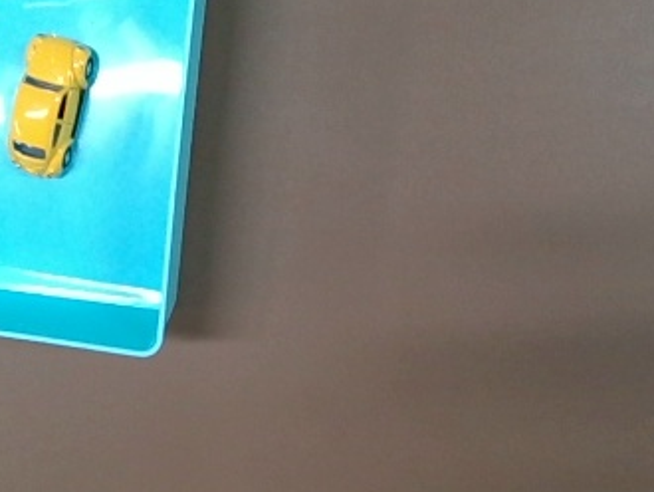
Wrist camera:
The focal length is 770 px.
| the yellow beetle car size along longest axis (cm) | 10 |
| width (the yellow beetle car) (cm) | 5 |
